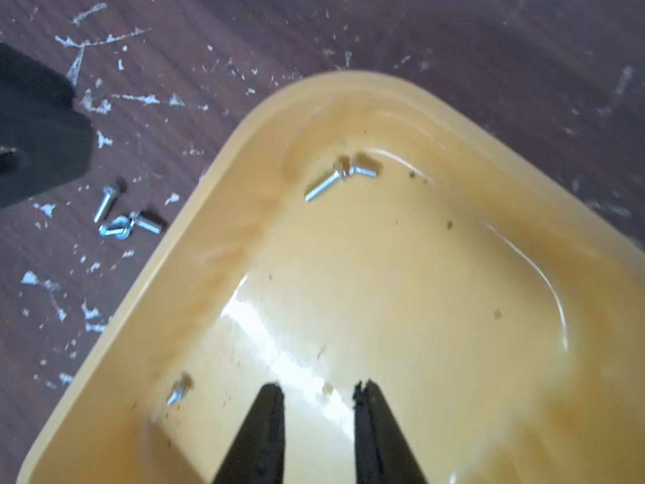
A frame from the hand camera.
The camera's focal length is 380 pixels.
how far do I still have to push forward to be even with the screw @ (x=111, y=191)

Approx. 129 millimeters

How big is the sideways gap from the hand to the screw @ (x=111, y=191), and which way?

115 millimeters left

